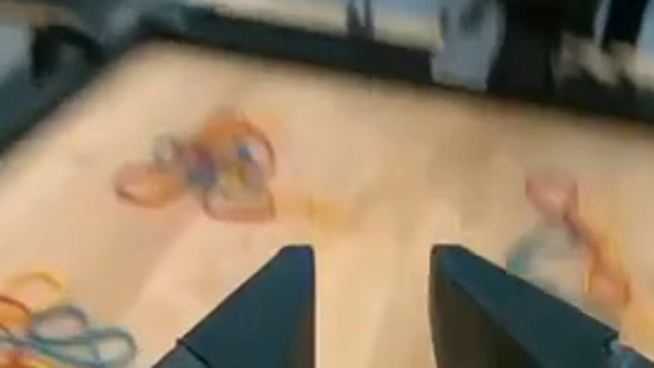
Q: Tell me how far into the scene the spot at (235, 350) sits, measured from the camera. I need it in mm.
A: 73 mm
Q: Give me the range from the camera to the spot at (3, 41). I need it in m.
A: 2.675 m
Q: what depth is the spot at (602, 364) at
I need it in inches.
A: 2.8 in
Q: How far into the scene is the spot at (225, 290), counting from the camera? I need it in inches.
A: 18.2 in
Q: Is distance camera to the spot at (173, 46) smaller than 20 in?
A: No
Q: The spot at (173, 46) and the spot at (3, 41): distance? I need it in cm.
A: 219.7 cm
